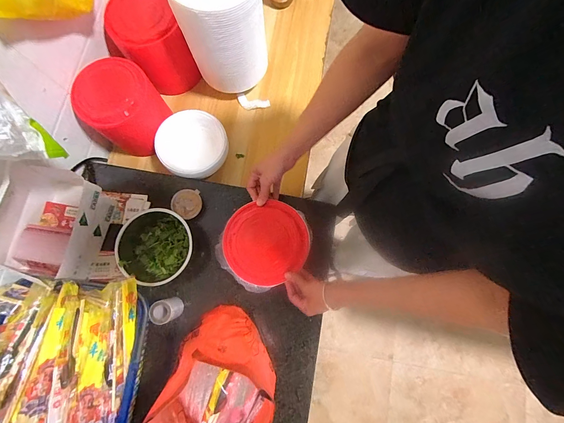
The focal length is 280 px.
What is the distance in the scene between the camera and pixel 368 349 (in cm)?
128.2

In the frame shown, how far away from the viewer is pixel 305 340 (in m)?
0.555

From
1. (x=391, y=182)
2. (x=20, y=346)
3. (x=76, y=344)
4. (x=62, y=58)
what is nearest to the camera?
(x=391, y=182)

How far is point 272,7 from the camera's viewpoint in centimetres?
78.4

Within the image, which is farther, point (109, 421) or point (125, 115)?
point (125, 115)

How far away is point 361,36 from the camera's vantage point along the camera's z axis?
375mm

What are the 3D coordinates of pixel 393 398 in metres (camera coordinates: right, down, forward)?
(0.499, 0.833, 1.234)

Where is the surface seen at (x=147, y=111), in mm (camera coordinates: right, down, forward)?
(-283, -211, 583)

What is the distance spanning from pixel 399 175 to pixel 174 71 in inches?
22.72

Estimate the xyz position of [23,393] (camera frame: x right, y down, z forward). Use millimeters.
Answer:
(-399, 281, 427)

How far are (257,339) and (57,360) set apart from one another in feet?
1.031

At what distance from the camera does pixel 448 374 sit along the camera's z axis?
1.245 m

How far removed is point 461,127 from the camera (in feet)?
0.770

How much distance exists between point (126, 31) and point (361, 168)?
545mm

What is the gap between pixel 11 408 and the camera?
16.52 inches

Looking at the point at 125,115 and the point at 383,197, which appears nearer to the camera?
the point at 383,197

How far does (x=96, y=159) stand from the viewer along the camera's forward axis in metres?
0.659

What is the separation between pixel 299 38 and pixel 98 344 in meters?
0.848

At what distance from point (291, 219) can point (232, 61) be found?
1.169 ft

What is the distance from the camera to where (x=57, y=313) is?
0.472 metres

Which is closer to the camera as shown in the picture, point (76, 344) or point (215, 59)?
point (76, 344)

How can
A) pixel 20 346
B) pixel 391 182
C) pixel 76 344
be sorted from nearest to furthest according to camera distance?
pixel 391 182
pixel 20 346
pixel 76 344

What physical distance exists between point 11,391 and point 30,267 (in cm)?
20.2
